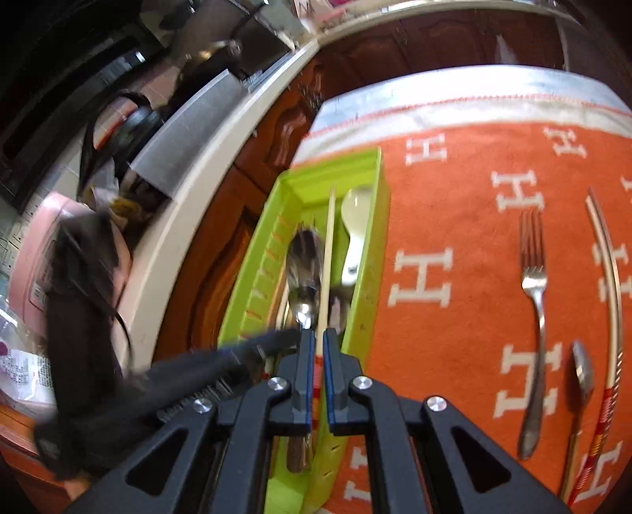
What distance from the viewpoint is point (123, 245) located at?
0.297 meters

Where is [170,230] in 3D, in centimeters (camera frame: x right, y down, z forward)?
(-17.9, -5.2, 25.4)

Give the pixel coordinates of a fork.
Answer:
(535, 283)

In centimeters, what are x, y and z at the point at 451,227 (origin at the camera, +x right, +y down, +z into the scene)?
(10.5, -3.5, 16.6)

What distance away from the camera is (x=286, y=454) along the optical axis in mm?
148

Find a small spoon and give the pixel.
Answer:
(582, 372)

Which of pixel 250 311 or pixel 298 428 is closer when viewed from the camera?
pixel 298 428

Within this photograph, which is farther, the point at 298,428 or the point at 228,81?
the point at 228,81

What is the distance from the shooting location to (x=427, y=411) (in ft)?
0.200

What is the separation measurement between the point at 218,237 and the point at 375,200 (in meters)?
0.259

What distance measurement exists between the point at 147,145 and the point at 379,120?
0.339 metres

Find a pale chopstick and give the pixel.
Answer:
(327, 253)

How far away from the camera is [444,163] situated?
19.3 cm

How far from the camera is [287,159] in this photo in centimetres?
48.4

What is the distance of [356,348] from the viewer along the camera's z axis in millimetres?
136

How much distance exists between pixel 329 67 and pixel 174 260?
37.45 inches

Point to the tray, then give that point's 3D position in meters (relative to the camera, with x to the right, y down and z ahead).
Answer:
[367, 301], at (0.032, 0.018, 0.150)

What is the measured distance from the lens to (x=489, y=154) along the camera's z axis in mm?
167

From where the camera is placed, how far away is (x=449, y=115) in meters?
0.214

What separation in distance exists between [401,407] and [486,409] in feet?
0.289

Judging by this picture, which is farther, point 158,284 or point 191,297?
point 191,297
